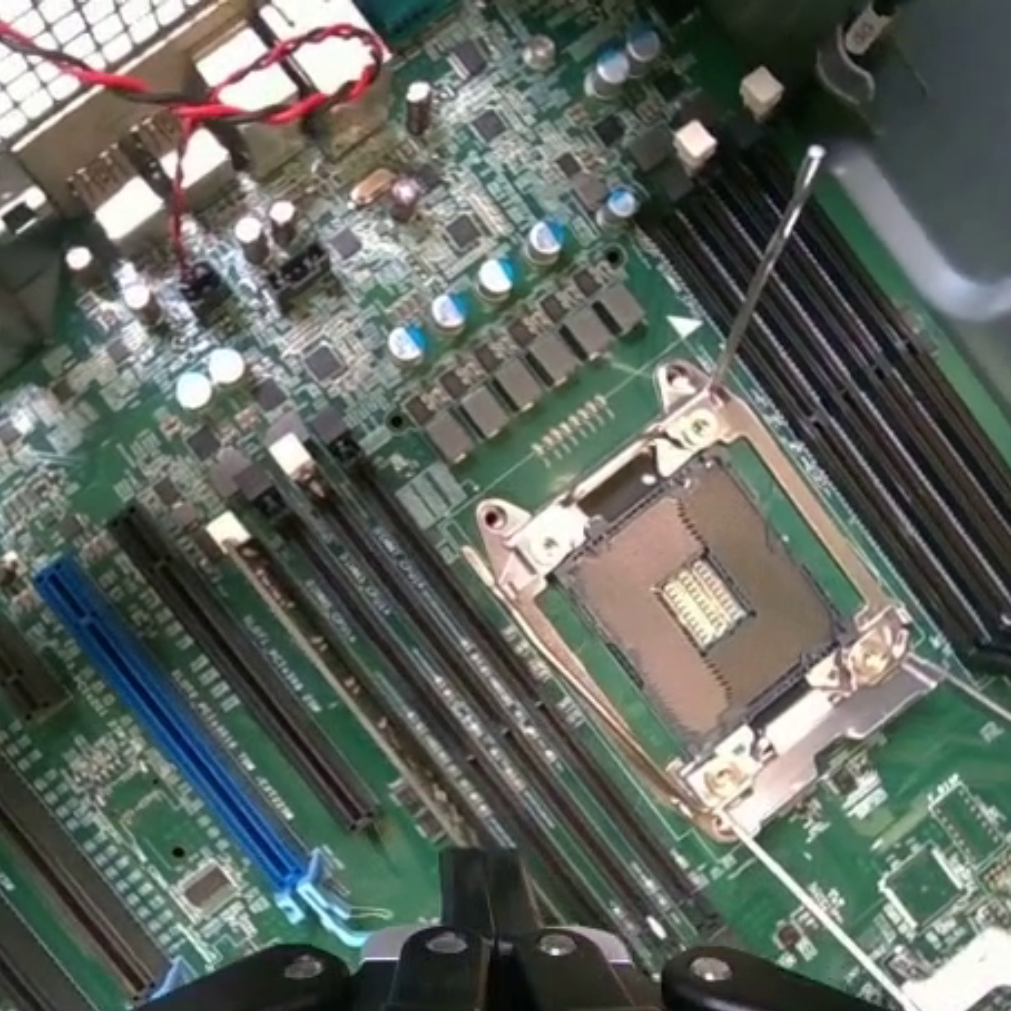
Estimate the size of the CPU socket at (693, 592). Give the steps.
Real span: about 8.6 cm
Endpoints: (598, 469), (819, 757)
Span in pixels = sqrt((819 - 598)^2 + (757 - 469)^2) = 363 px
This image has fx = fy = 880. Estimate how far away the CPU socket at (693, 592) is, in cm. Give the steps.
Distance = focal length * real span / span in pixels = 880 * 8.6 / 363 = 20.8 cm
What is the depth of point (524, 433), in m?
0.213
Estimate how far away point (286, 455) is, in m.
0.190
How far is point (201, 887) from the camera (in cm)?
20.7
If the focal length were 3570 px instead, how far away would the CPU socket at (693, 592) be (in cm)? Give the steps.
Distance = focal length * real span / span in pixels = 3570 * 8.6 / 363 = 84.6 cm
